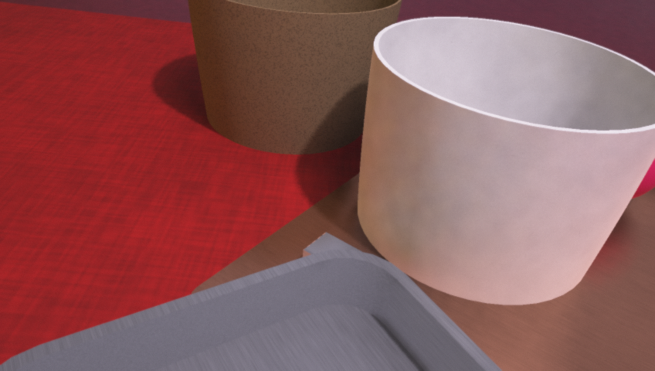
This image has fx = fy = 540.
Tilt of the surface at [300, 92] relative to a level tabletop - 83 degrees
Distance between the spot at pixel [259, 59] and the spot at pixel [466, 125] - 18.0 centimeters
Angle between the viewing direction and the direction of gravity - 56 degrees
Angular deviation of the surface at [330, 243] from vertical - 90 degrees
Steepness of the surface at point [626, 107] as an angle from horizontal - 89 degrees
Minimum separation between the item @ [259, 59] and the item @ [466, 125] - 2.7 centimeters
